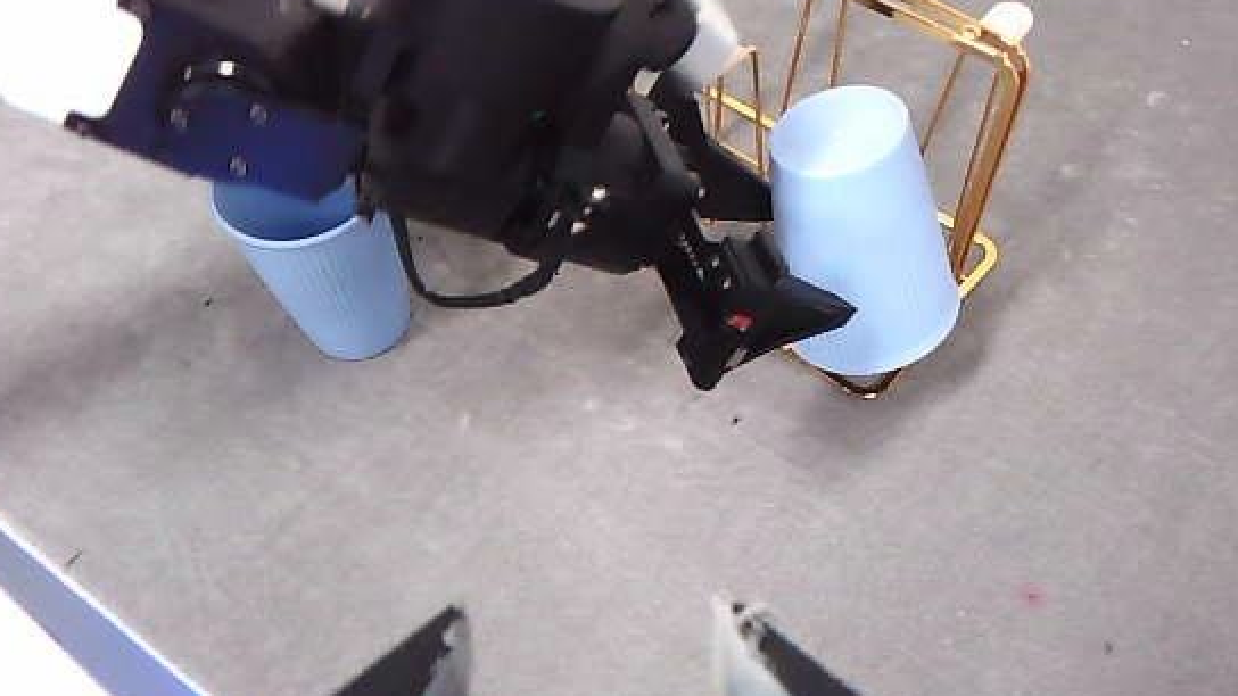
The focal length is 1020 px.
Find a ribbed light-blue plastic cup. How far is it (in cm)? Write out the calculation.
Position in the image: (856, 230)
Edge pixels: (835, 90), (885, 372)
Apparent span = √((885 − 835)² + (372 − 90)²) = 286 px
Real span ≈ 12.3 cm
Depth = focal length × real span ÷ apparent span = 1020 × 12.3 ÷ 286 = 43.9 cm
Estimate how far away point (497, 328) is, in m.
0.553
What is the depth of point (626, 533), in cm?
48.9
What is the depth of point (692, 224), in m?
0.364
